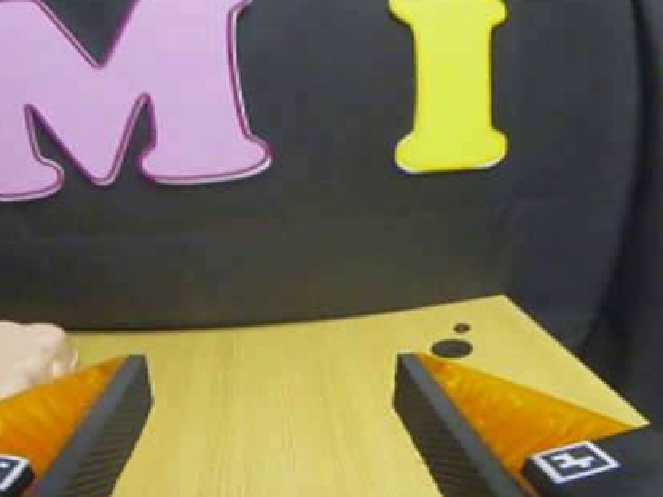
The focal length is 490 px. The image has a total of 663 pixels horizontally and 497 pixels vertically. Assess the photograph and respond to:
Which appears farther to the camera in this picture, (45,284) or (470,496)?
(45,284)

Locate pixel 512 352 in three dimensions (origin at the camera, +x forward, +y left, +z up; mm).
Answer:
(623, -256, -168)

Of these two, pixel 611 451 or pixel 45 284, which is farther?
pixel 45 284

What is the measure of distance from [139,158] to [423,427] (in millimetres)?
486

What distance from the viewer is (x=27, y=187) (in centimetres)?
48.7

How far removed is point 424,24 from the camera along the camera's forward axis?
520 millimetres

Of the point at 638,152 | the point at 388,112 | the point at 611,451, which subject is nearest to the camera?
the point at 611,451

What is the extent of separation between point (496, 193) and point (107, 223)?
522mm

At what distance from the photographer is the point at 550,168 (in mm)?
662

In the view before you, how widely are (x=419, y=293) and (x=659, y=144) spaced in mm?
510

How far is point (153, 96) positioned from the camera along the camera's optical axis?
0.479 meters

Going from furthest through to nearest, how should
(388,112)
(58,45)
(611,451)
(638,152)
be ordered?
(638,152), (388,112), (58,45), (611,451)

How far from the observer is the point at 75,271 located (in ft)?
1.845

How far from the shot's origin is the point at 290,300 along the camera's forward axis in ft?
2.160

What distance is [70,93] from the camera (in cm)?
44.9

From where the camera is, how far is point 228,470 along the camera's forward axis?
1.437 feet

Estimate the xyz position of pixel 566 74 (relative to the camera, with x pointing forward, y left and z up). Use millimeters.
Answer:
(601, -361, 275)

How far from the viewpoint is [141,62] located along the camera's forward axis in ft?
1.500

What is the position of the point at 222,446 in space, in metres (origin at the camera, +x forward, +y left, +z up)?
(0.474, 0.109, -0.249)

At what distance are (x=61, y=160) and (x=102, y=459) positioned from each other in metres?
0.498

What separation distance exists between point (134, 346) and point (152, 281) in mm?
127

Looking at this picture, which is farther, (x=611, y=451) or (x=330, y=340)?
(x=330, y=340)

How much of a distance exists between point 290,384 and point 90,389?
489 mm
